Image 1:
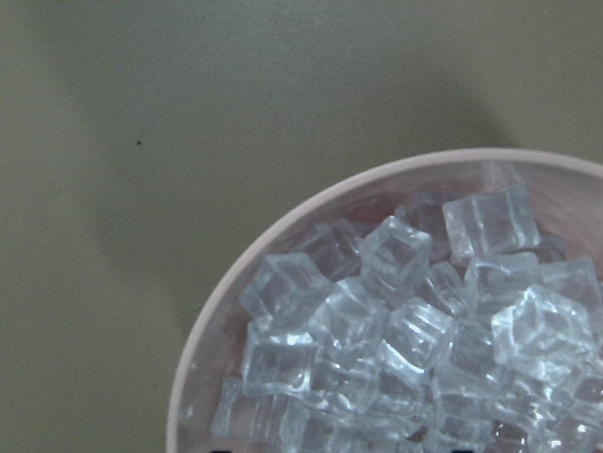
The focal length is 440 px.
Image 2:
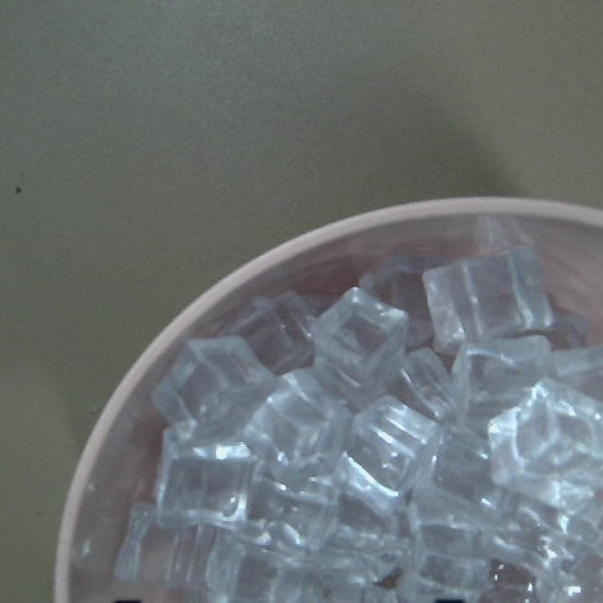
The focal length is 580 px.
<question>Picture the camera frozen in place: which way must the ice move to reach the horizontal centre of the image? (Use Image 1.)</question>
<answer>left</answer>
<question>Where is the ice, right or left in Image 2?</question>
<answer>right</answer>
